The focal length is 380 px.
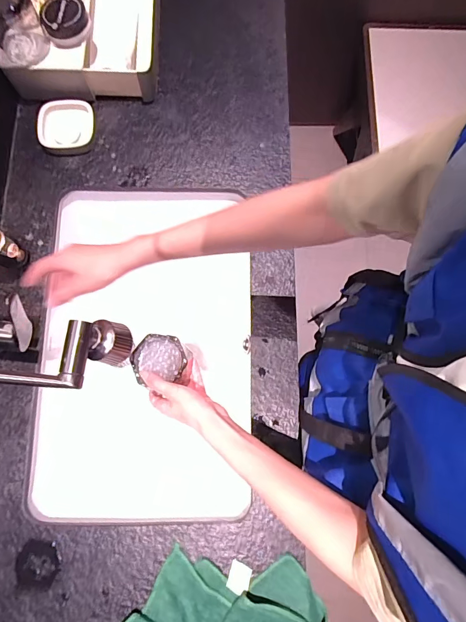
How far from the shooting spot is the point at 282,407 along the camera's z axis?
0.55 m

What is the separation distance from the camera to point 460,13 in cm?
131.3

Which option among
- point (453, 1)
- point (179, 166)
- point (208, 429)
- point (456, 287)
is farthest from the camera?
point (453, 1)

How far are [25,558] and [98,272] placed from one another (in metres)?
0.40

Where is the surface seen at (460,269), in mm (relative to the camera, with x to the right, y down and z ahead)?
(137, -25, 228)

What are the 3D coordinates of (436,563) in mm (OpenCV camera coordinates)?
(113, 140, 210)

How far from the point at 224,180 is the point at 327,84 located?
1240 millimetres

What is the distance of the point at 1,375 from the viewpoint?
1.288ft

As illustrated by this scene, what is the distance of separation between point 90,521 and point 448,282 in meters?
0.54

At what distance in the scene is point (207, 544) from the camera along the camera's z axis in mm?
505

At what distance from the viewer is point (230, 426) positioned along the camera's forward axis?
445mm

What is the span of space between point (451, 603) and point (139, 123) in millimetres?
707

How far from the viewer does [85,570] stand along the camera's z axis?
50.0 centimetres

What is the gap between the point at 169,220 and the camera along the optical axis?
0.79 m

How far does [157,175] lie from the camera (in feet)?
2.04

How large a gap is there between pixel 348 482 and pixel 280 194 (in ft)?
0.98

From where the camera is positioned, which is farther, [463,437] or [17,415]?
[17,415]

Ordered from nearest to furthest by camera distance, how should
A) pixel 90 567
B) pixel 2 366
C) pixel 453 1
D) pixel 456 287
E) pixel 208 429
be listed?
1. pixel 456 287
2. pixel 208 429
3. pixel 90 567
4. pixel 2 366
5. pixel 453 1

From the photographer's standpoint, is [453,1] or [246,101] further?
[453,1]

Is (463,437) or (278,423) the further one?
(278,423)

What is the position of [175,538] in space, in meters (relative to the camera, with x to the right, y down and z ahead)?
(-0.077, 0.306, 0.506)

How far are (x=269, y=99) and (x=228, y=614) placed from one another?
2.574 ft

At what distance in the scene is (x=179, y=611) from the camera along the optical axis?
473 mm
